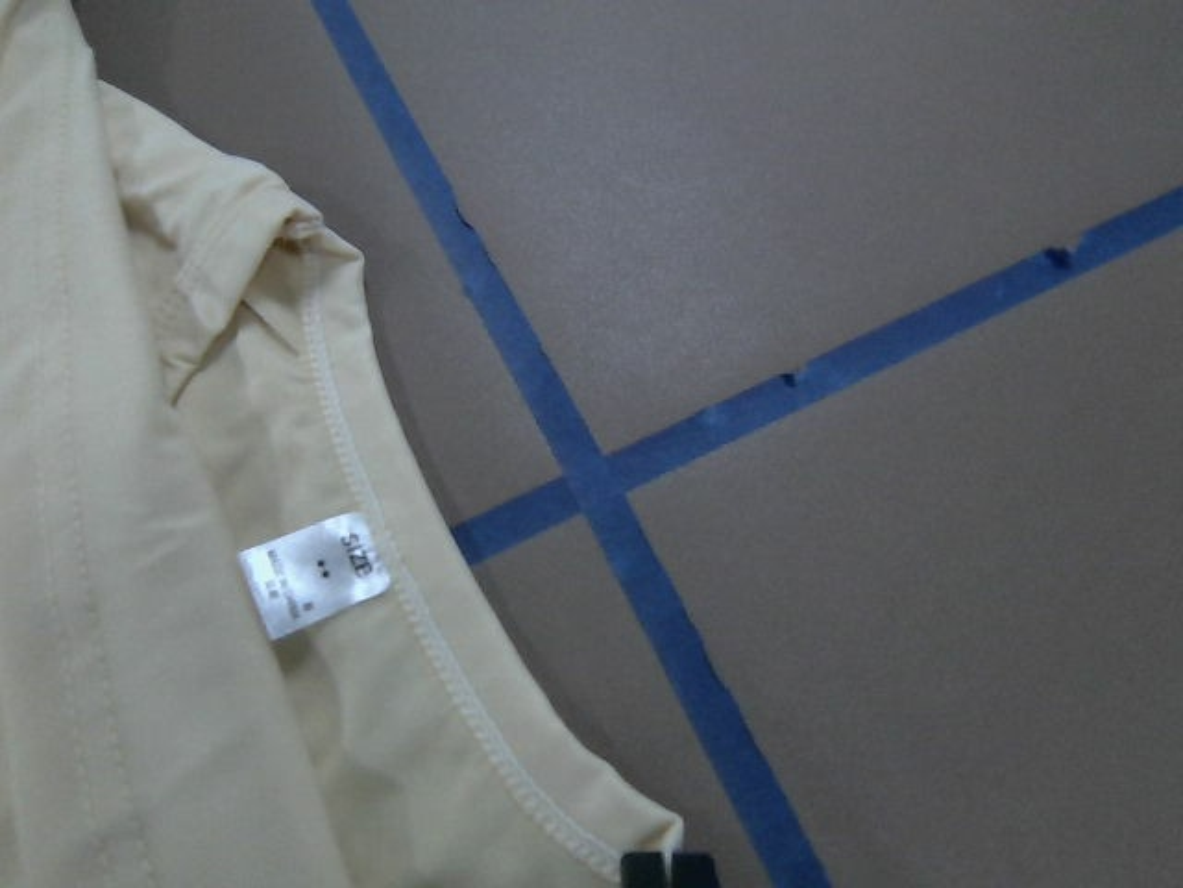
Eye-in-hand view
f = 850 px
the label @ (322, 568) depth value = 182 millimetres
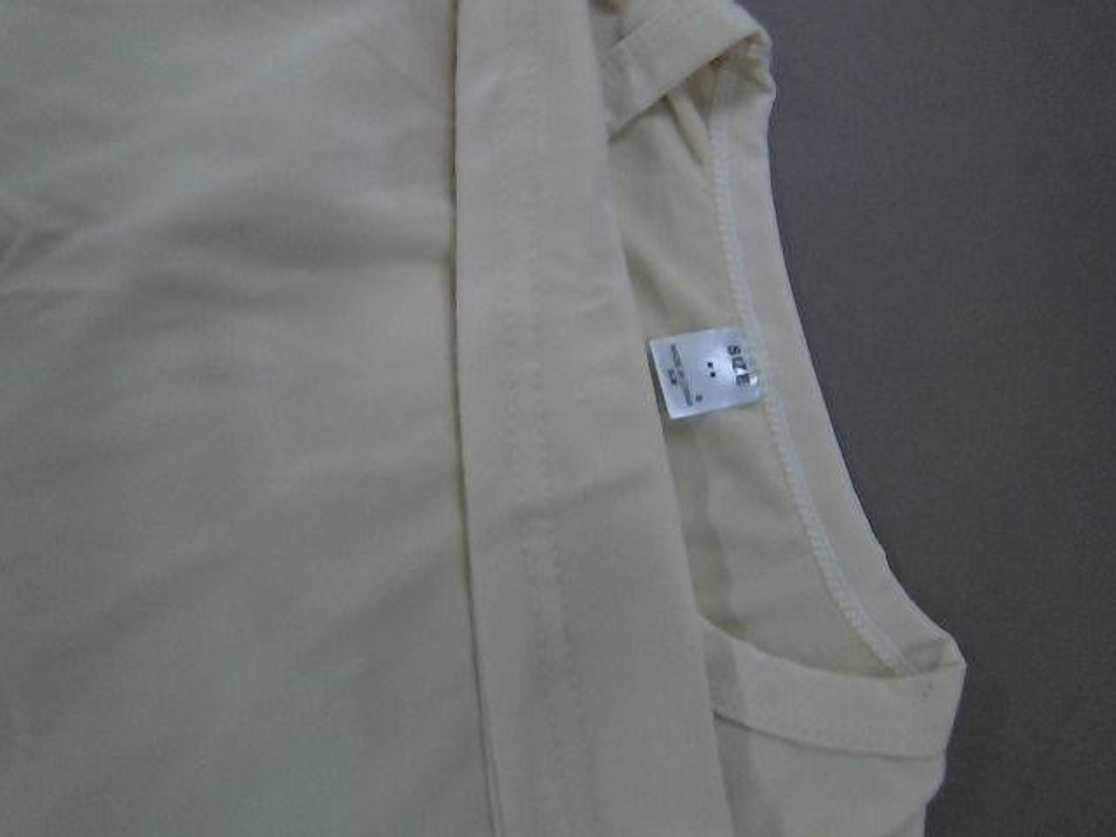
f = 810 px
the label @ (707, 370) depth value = 199 millimetres
